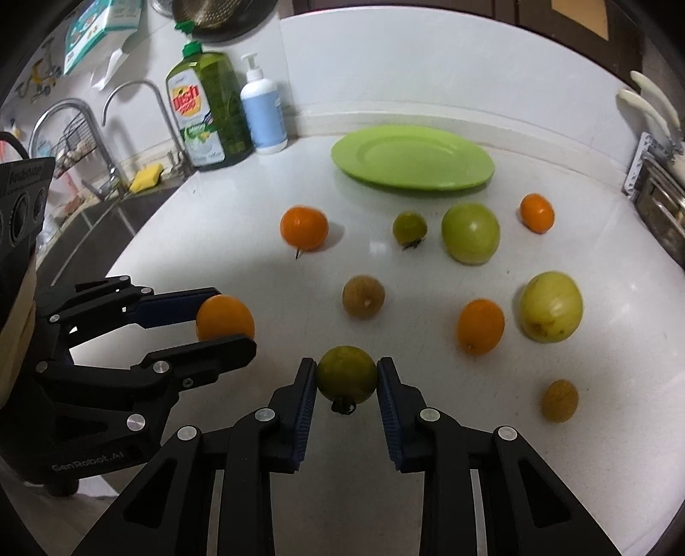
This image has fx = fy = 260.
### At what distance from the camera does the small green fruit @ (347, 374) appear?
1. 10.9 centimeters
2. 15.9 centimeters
1.

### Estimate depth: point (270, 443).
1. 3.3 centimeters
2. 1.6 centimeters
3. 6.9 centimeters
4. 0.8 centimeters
3.

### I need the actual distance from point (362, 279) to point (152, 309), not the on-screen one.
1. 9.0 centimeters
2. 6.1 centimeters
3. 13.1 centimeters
3.

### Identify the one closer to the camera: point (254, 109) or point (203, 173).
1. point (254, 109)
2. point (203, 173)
1.

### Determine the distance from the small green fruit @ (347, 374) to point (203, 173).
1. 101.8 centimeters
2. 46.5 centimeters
2.

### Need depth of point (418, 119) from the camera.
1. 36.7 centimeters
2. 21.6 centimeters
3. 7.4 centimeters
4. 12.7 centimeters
1.

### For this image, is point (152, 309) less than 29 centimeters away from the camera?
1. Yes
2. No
1.

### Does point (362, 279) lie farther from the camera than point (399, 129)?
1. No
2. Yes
1.

